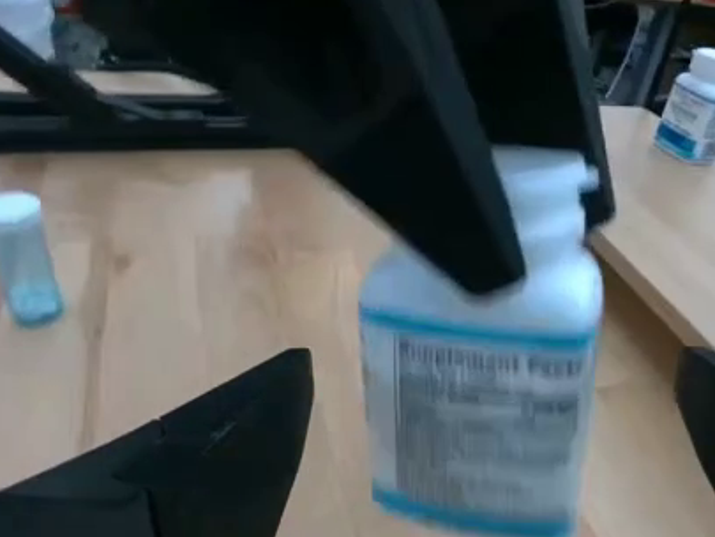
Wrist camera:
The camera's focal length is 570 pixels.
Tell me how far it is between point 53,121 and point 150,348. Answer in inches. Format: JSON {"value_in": 9.8}
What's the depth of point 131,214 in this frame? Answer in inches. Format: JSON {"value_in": 15.6}
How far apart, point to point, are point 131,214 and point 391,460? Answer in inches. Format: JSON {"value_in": 12.7}
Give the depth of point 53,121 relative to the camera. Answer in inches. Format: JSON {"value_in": 17.9}
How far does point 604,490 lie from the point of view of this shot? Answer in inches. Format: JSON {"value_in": 9.4}
